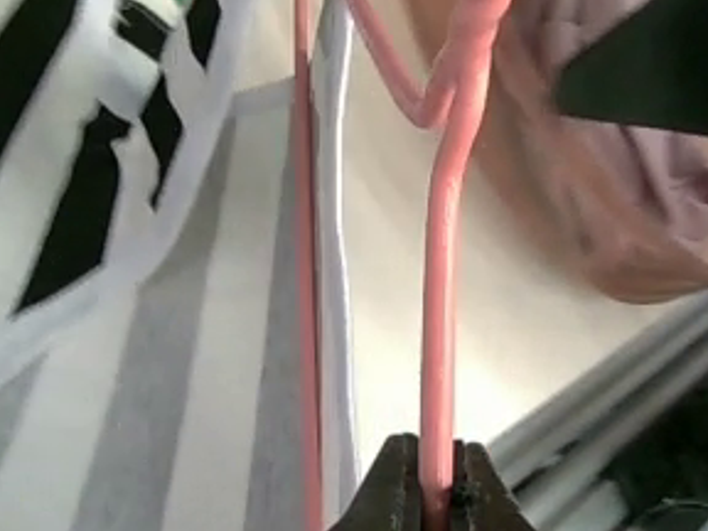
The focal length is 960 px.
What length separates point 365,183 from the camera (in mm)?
483

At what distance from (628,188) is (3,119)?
34.3 centimetres

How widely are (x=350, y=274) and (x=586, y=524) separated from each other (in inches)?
7.41

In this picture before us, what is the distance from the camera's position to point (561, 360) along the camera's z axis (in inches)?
20.94

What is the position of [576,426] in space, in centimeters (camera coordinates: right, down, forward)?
(12.4, 9.0, 52.2)

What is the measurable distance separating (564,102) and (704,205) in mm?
367

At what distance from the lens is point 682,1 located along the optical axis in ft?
0.92

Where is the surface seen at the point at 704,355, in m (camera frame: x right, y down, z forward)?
(0.234, 0.060, 0.618)

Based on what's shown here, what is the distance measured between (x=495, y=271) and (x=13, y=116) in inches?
10.53

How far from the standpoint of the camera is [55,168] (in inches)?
13.45

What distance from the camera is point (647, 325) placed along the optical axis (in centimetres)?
59.2

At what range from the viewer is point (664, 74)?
0.938 feet

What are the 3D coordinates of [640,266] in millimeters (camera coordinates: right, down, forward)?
(159, 1, 520)

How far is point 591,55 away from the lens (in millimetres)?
277

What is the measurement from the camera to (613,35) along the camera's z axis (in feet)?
0.91

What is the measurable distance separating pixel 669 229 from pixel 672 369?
9.2 centimetres

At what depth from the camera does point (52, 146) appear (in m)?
0.34

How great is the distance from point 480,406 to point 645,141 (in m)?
0.18
